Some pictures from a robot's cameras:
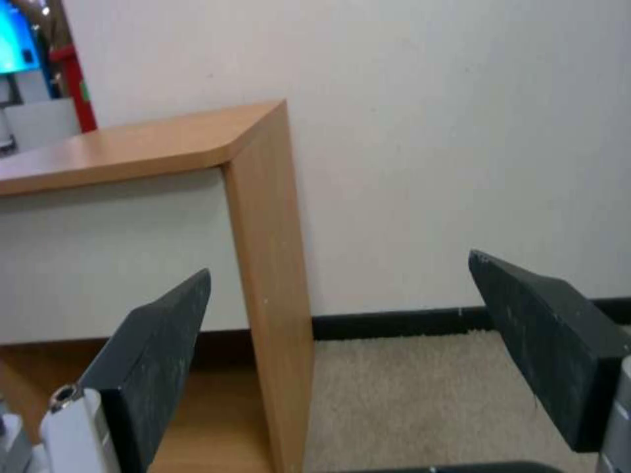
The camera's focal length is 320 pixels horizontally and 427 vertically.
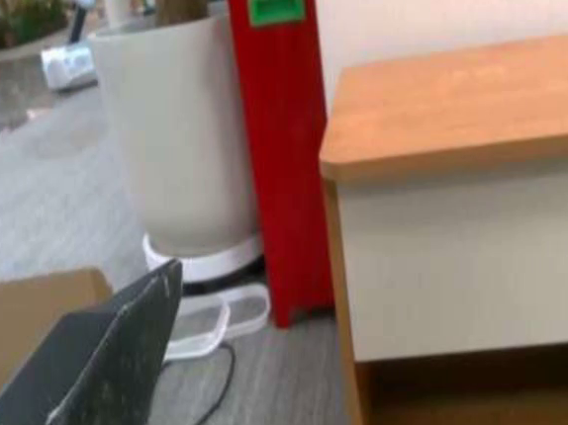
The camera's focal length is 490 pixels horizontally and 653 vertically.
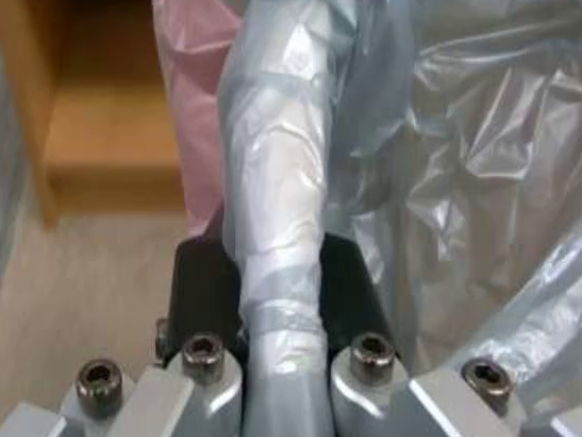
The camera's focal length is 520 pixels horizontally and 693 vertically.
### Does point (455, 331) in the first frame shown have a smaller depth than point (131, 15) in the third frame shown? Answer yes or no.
No

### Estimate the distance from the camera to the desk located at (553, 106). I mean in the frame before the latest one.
41.4cm

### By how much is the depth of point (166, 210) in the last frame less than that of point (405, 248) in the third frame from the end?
24.5cm

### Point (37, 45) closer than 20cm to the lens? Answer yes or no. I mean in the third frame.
No

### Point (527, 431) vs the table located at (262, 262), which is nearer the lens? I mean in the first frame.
The table located at (262, 262)

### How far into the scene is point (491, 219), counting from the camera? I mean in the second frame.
40.1cm

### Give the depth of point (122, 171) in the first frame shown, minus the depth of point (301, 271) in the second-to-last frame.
-69.4cm

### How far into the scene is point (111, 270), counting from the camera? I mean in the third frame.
47.1cm

